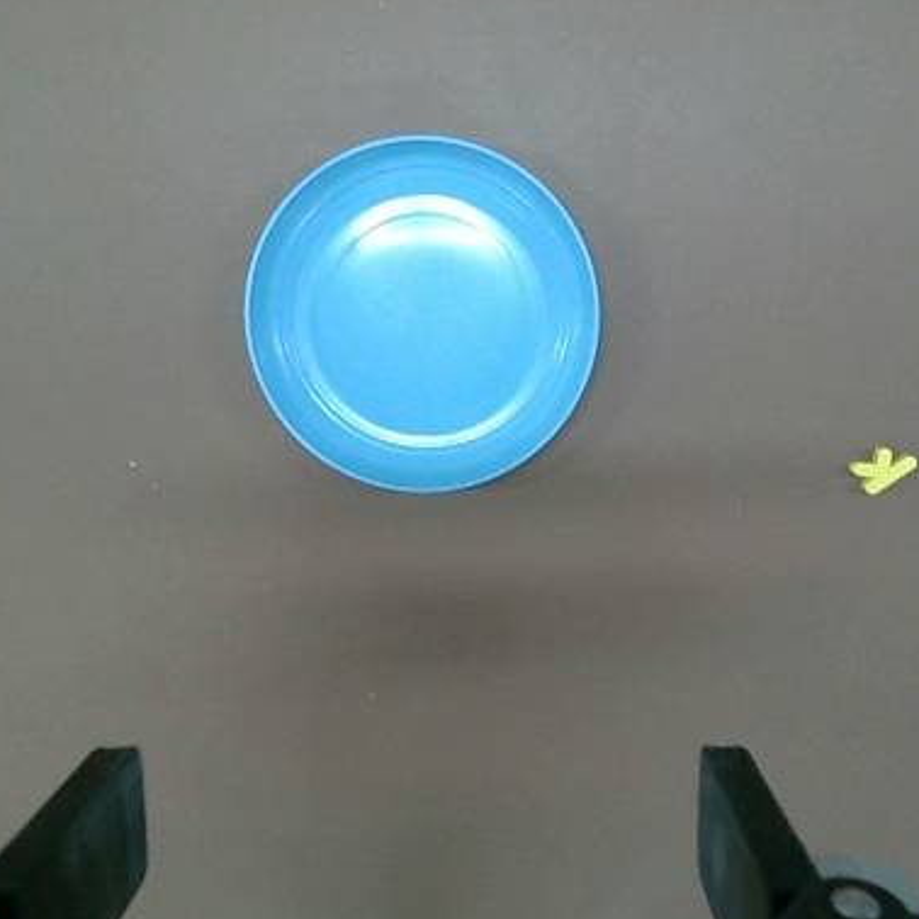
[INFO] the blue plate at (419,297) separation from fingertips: 396 mm
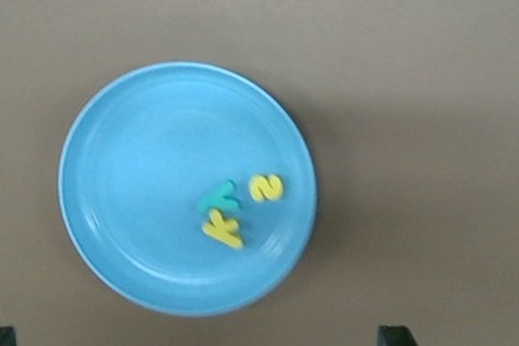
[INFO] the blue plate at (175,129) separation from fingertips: 317 mm
